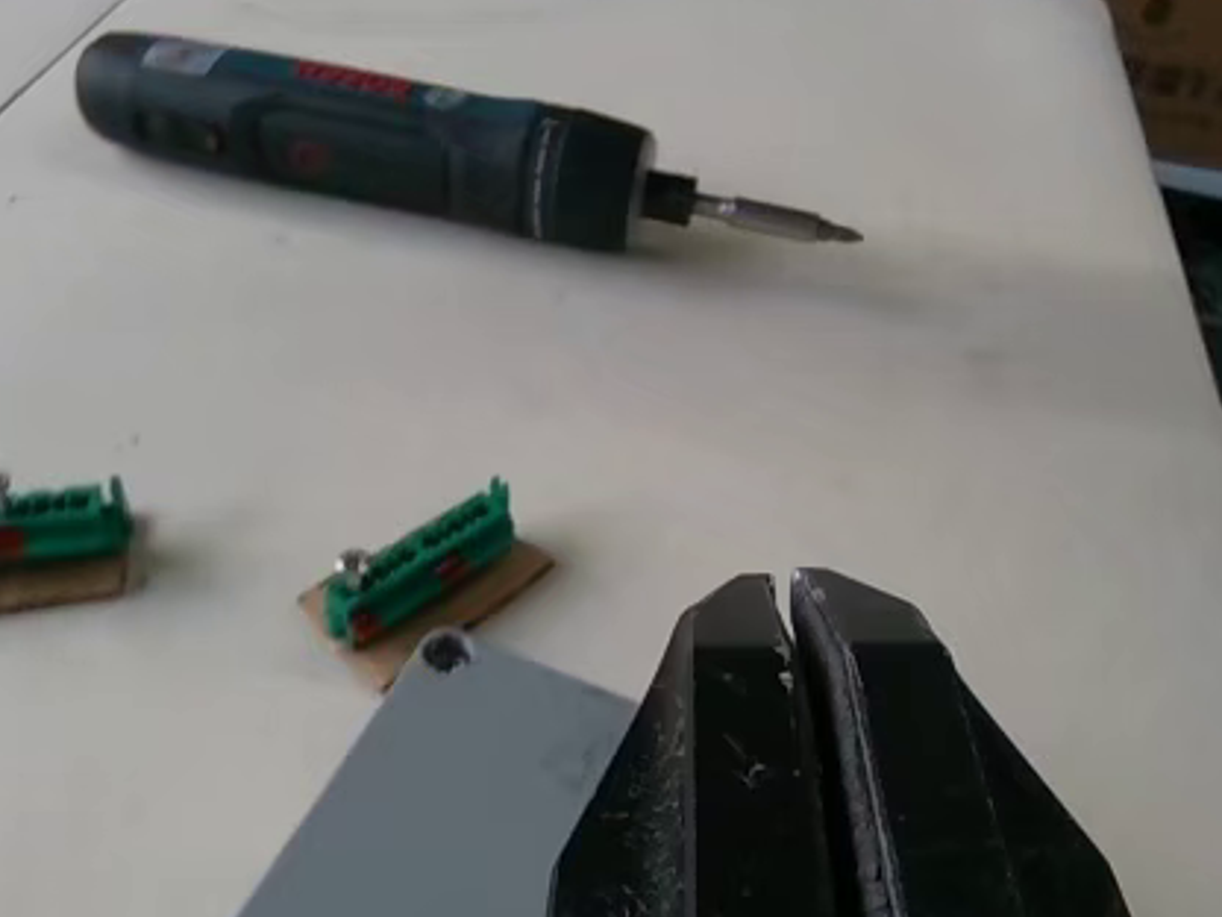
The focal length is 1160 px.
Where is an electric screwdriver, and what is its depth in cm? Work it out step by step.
Pixel: (368, 130)
Opposite edges: (77, 82), (850, 229)
Apparent size = √((850 - 77)² + (229 - 82)²) = 787 px
Physical size ≈ 23.5 cm
Depth = focal length × physical size / apparent size = 1160 × 23.5 / 787 = 34.6 cm
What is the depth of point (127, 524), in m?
0.251
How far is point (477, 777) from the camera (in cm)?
16.9
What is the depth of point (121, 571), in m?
0.250
